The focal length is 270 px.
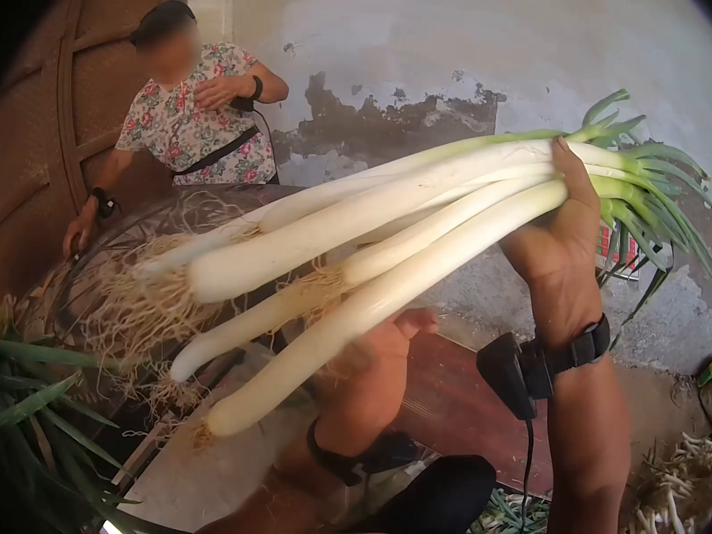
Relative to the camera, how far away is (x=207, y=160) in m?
0.706

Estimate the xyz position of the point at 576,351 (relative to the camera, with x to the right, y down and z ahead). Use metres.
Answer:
(0.151, 0.058, 0.136)

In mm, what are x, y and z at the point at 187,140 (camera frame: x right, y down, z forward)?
(-514, -380, 644)

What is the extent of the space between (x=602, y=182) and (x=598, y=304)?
11.7 centimetres

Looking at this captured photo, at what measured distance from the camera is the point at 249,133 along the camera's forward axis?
789 millimetres

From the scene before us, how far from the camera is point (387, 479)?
2.077 ft

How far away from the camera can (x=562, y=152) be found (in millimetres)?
144

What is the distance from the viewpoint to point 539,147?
147 mm

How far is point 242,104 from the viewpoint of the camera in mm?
629

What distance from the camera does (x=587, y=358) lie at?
0.434ft

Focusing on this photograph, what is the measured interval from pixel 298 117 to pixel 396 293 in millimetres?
1199

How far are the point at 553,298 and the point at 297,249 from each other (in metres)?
0.169

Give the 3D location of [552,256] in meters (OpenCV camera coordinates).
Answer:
(0.134, -0.008, 0.153)

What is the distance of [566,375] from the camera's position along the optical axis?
0.141 meters

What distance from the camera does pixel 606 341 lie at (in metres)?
0.132
